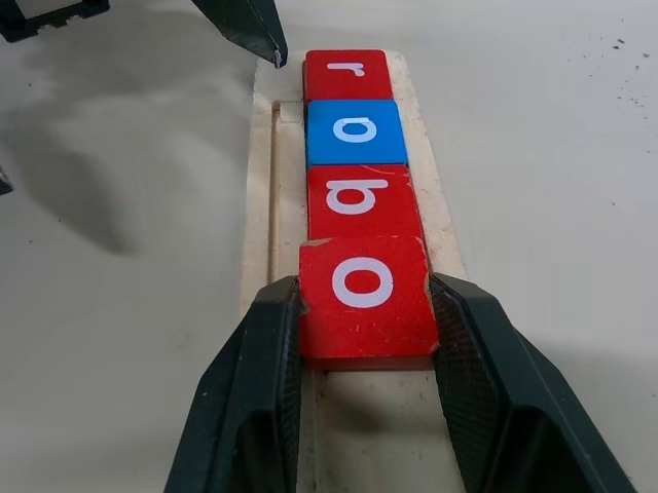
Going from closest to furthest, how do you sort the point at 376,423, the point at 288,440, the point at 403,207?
the point at 288,440
the point at 376,423
the point at 403,207

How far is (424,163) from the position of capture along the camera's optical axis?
13.1 cm

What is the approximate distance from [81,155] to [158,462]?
10.6 cm

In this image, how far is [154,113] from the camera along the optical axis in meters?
0.152

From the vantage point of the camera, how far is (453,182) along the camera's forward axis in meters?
0.131

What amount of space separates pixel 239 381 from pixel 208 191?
0.081 m

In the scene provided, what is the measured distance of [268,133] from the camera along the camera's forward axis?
0.456 ft

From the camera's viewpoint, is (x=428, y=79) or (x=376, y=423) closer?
(x=376, y=423)

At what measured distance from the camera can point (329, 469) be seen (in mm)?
79

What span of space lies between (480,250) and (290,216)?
2.22 inches

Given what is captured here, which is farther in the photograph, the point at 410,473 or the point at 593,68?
the point at 593,68

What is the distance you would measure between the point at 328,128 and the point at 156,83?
80 mm

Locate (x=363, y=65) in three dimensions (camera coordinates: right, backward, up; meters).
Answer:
(0.015, -0.151, 0.068)

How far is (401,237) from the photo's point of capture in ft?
0.329

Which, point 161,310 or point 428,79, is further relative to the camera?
point 428,79

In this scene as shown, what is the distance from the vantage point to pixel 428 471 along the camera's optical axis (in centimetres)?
8.2

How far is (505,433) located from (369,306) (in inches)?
1.45

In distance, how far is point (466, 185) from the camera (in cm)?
13.0

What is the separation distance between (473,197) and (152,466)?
0.369ft

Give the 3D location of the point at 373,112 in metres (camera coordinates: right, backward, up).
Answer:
(0.017, -0.136, 0.045)

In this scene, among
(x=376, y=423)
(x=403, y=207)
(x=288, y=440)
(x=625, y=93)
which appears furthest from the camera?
(x=625, y=93)

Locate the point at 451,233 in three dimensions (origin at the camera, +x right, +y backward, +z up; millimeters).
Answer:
(36, -115, 4)

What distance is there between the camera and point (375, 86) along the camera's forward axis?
0.144m
